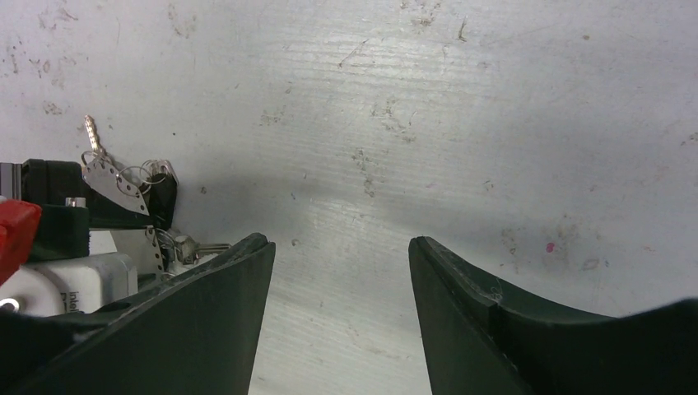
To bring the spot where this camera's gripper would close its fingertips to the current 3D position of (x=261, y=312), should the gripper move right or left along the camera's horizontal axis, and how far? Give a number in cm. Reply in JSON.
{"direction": "left", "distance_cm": 2.8}

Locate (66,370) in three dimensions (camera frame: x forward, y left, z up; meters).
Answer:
(0.045, 0.036, -0.022)

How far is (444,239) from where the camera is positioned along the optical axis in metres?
0.20

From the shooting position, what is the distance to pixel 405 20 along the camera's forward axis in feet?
0.61

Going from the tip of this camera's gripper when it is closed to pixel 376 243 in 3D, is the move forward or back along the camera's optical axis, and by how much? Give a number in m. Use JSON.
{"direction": "forward", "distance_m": 0.068}

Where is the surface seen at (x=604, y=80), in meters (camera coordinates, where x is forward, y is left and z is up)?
(0.162, -0.118, 0.053)

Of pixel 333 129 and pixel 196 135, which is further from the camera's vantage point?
pixel 196 135

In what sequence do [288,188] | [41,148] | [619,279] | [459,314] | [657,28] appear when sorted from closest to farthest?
1. [459,314]
2. [657,28]
3. [619,279]
4. [288,188]
5. [41,148]

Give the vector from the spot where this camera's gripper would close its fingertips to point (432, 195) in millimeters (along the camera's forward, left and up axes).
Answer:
(50, -51, 19)

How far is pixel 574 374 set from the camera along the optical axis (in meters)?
0.05

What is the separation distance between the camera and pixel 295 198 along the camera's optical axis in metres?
0.23

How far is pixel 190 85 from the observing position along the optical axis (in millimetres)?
238

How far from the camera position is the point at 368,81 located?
0.20m

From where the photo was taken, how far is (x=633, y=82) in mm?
158

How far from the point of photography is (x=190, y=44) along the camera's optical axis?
0.23 metres

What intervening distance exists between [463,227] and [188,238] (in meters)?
0.20

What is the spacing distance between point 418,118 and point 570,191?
0.277ft

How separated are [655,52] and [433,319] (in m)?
0.15

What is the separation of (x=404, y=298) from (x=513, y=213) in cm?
8.1

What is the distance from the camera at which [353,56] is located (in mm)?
198

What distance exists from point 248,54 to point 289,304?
0.17 m

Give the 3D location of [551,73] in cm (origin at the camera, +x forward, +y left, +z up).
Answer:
(16.8, -9.7, 5.8)

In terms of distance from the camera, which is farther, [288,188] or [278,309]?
[278,309]

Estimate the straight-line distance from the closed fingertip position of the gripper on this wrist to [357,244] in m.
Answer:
0.07

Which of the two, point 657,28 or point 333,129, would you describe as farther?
point 333,129

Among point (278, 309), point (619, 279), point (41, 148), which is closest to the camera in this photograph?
point (619, 279)

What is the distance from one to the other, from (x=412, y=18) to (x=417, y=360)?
20.0 centimetres
